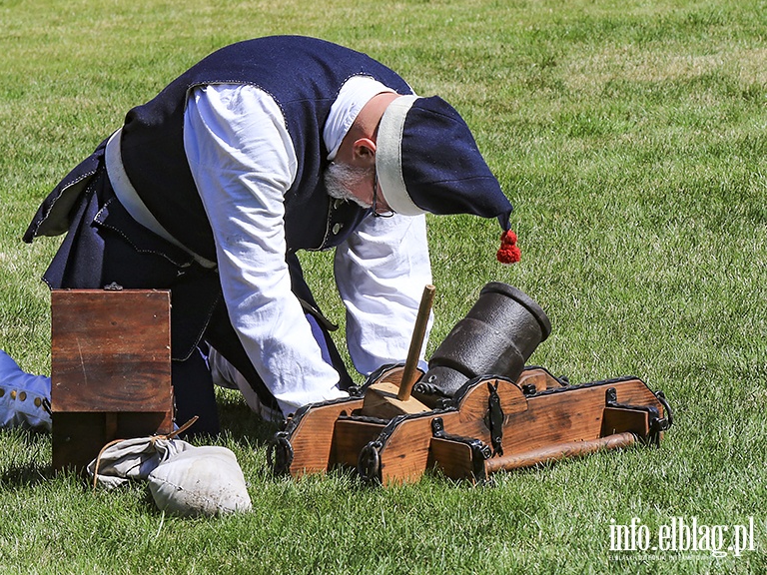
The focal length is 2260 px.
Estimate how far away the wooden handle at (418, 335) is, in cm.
644.1
